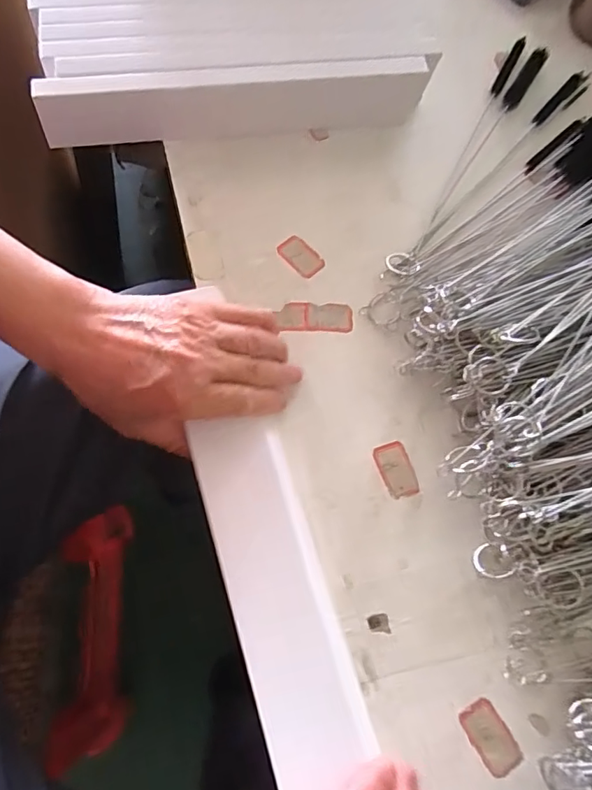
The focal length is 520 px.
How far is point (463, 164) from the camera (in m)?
0.444
